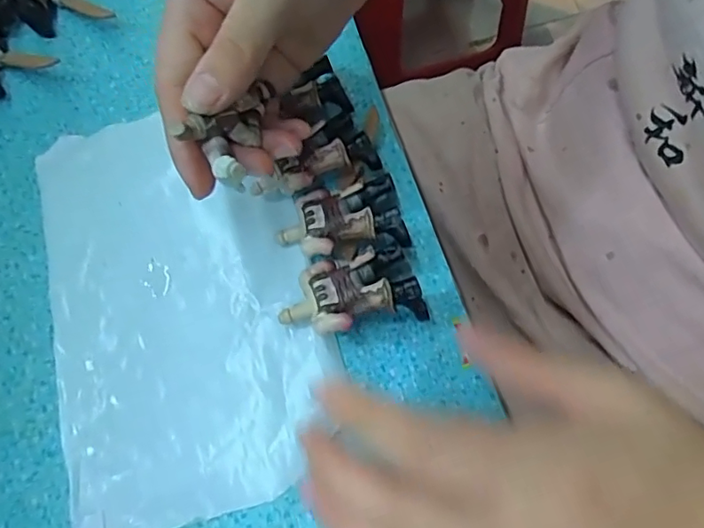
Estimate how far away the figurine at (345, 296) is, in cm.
23.8
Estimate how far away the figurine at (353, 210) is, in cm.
25.3
